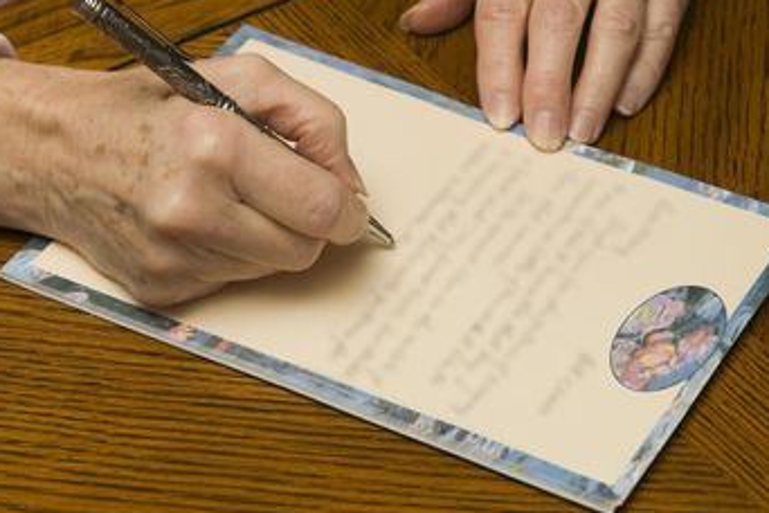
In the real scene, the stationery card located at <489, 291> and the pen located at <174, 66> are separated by 4.8 inches, point to point.
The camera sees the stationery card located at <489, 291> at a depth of 27.2 inches.
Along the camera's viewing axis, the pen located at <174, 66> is 27.3 inches out.
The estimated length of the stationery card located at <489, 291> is 9.1 inches.
